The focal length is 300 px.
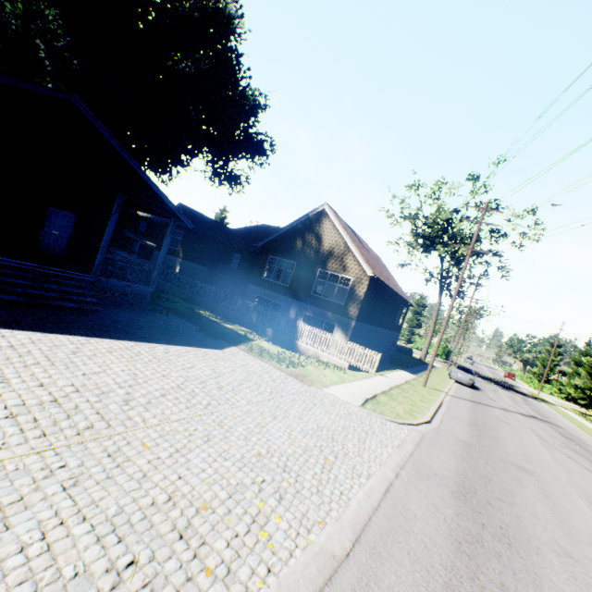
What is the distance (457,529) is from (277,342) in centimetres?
1580

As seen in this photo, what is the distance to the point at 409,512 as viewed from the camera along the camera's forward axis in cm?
520

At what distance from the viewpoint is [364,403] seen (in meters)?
10.5

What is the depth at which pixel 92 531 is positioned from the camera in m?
3.02

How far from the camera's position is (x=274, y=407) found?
25.5ft

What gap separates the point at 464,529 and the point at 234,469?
4.25m

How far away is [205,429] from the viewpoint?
5645mm

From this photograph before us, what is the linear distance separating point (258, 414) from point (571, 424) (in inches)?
1195

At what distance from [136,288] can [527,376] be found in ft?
276

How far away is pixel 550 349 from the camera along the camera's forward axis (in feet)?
205

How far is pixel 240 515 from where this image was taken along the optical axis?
3.86 m

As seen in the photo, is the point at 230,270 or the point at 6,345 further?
the point at 230,270

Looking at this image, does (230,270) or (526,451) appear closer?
(526,451)

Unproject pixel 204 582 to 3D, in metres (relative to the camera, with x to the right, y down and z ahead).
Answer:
(-0.90, 2.83, 2.93)

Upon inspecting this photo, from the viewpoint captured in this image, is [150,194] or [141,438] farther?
[150,194]

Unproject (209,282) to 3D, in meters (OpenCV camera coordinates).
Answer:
(-10.21, -1.58, 34.94)

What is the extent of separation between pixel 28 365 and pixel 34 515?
155 inches

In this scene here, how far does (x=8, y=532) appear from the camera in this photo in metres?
2.77

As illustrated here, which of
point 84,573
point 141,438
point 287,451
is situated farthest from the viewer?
point 287,451

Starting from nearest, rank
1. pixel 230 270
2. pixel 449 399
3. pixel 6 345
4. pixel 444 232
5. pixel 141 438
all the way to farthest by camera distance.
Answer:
1. pixel 141 438
2. pixel 6 345
3. pixel 449 399
4. pixel 230 270
5. pixel 444 232

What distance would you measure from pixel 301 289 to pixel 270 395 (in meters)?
15.0

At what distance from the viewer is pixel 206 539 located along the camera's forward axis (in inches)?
133

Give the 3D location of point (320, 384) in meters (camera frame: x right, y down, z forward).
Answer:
(0.93, 3.36, 11.25)
